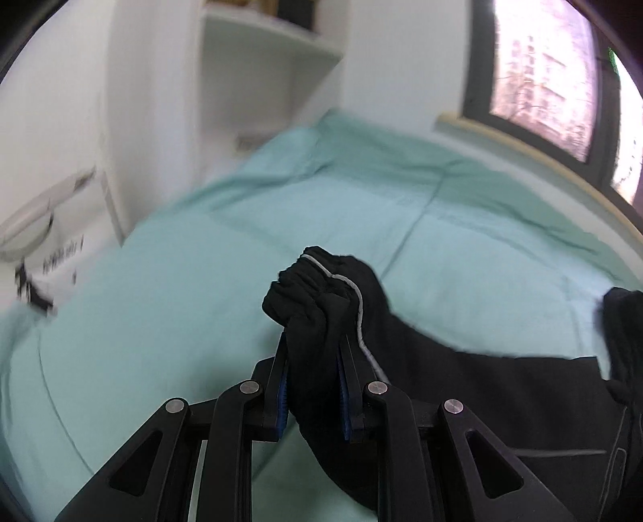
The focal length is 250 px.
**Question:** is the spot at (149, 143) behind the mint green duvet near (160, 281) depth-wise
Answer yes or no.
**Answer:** yes

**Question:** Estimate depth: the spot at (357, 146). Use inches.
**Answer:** 25.1 in

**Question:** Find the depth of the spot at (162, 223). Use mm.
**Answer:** 334 mm

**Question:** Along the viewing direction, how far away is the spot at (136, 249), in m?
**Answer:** 0.285 m

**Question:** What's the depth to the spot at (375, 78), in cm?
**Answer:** 60.9 cm

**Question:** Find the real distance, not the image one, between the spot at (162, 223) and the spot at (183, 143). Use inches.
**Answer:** 9.8 in

